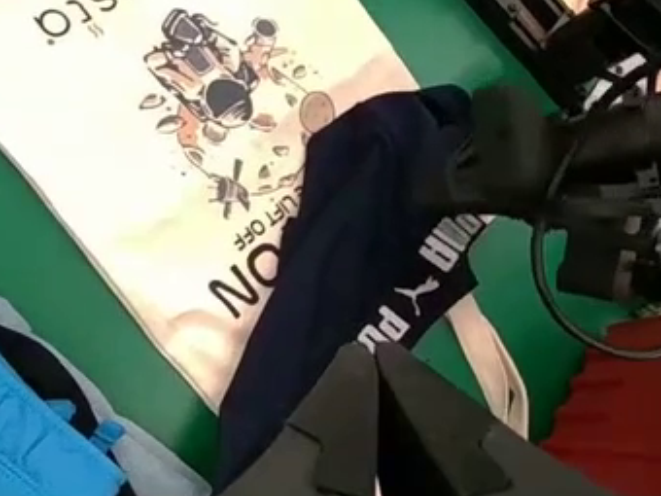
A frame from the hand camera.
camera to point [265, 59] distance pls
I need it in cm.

about 48.8 cm

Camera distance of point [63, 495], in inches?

about 11.3 in

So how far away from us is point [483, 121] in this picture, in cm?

about 33.8 cm

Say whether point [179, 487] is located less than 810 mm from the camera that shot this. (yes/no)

yes

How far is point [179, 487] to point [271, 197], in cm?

about 20.8 cm

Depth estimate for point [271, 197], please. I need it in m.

about 0.464 m

